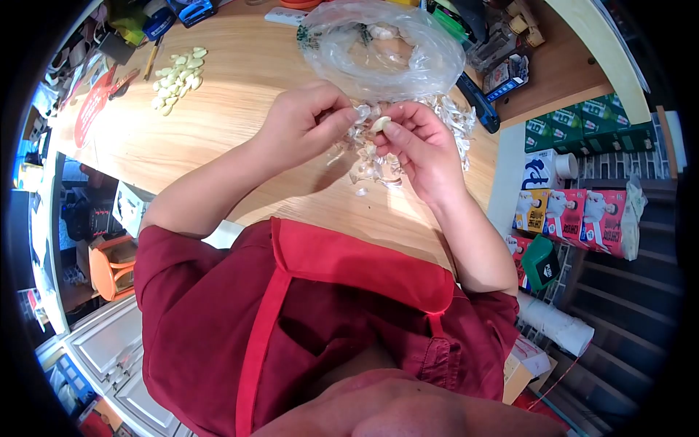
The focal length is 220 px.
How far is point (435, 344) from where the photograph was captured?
0.502 ft

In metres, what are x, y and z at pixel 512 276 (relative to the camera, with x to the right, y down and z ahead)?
(0.245, 0.082, 0.267)

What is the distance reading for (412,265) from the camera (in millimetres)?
262

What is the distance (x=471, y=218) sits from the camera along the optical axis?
0.766 feet

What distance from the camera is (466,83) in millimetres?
280

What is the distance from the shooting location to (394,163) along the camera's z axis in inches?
11.65

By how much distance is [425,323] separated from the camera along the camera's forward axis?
20.3cm

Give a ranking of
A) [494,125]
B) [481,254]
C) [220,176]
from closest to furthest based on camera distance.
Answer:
[220,176]
[481,254]
[494,125]

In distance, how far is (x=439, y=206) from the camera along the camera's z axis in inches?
9.54

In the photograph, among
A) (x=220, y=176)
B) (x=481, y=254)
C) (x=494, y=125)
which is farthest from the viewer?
(x=494, y=125)

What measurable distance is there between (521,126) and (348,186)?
155.2cm

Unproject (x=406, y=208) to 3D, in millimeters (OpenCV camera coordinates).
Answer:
(77, -21, 306)

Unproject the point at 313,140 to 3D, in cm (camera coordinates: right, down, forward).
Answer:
(-3.5, -7.4, 19.1)

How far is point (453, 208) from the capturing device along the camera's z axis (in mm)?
231

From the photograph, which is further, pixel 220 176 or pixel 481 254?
pixel 481 254

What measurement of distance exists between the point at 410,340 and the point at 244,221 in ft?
0.83

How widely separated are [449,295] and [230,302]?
227 mm

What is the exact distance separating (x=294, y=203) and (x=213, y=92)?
227mm

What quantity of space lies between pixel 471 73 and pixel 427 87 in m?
0.17

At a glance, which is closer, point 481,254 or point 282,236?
point 282,236

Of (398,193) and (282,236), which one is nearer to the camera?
(282,236)

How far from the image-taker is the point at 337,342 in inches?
5.06

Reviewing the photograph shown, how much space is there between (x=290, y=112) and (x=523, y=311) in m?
1.39
